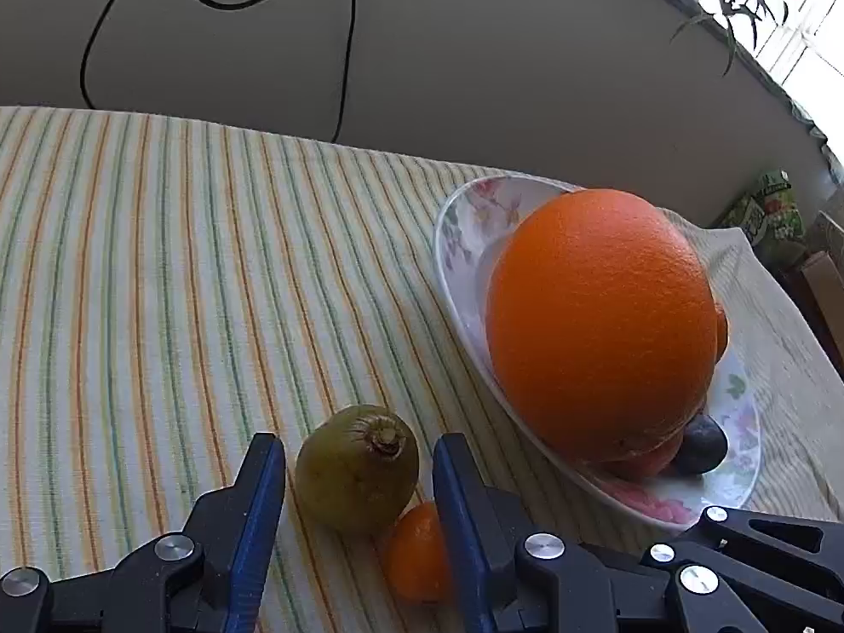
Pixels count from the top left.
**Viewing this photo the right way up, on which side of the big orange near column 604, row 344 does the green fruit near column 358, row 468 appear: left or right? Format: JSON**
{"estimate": "left"}

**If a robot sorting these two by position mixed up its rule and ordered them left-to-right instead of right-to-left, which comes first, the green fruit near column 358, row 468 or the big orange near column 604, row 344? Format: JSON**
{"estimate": "the green fruit"}

